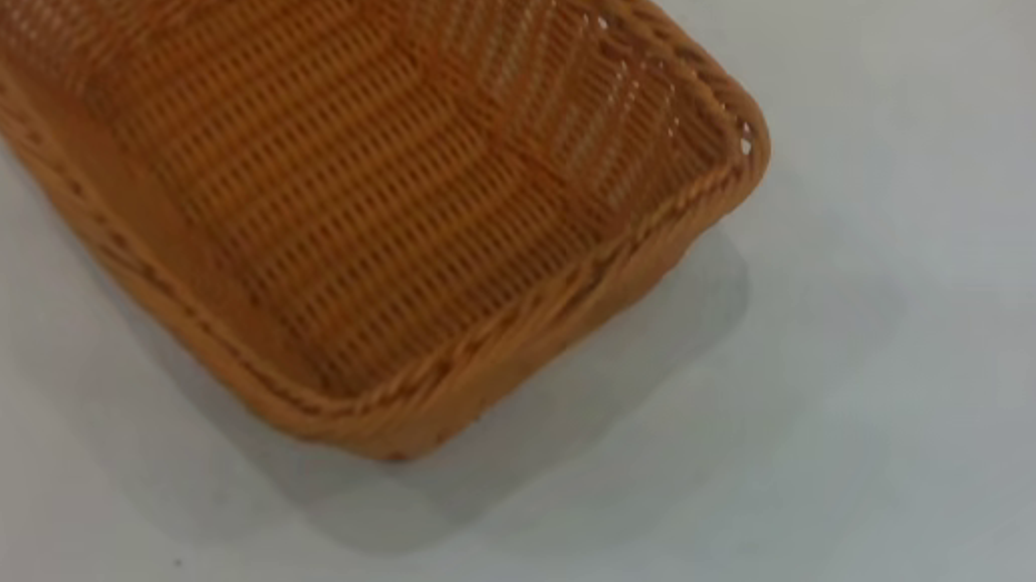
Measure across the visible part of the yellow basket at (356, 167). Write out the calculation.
Physical span ≈ 22.3 cm
Edge pixels: (53, 202), (741, 202)
Apparent span = 741 - 53 = 688 px
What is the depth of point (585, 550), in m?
0.442
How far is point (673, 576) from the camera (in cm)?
43.8
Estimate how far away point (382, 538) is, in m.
0.442
